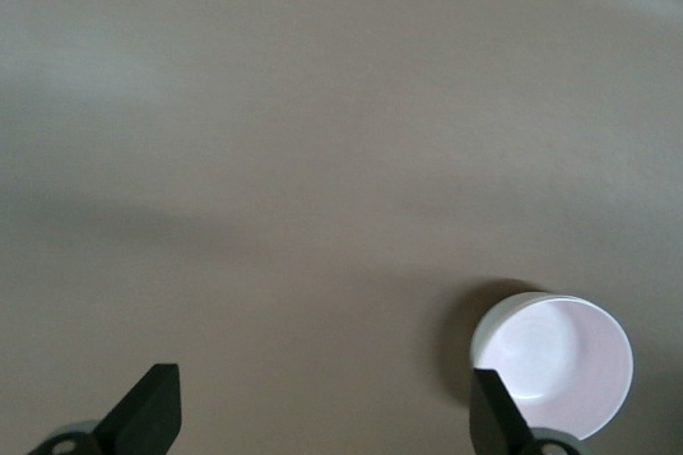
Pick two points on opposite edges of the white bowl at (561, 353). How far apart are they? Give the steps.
Real size: about 12.5 cm
Opposite edges: (503, 300), (613, 415)
Size in the image = sqrt((613 - 503)^2 + (415 - 300)^2) = 159 px
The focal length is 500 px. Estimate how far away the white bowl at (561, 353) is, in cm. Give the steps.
Depth = focal length * real size / size in the image = 500 * 12.5 / 159 = 39.3 cm
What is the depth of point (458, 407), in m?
0.407
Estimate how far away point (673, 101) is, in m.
0.390
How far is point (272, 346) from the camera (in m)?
0.389
